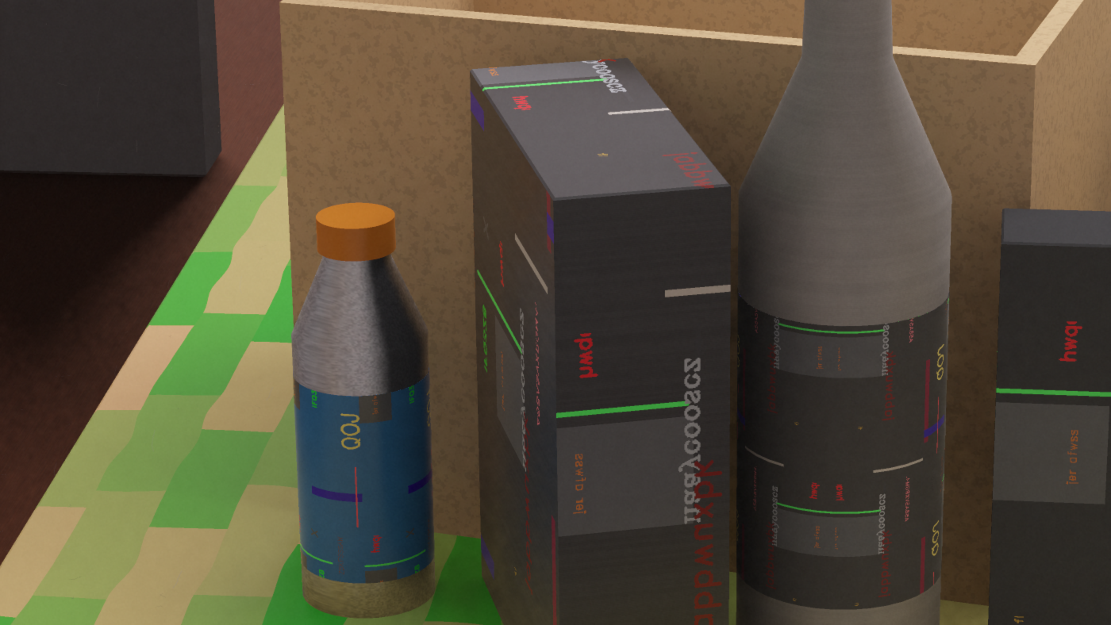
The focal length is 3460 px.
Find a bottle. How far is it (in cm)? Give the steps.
Pixel: (363, 424)
Endpoints: (294, 413), (429, 408)
Span in the image = √((429 − 294)² + (413 − 408)²) = 135 px
Real span ≈ 5.2 cm
Depth = focal length × real span / span in the image = 3460 × 5.2 / 135 = 133.3 cm
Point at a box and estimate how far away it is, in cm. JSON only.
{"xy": [599, 350], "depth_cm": 118.0}
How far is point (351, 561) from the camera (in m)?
1.33
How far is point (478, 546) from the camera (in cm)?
140.2
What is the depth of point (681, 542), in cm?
121.2
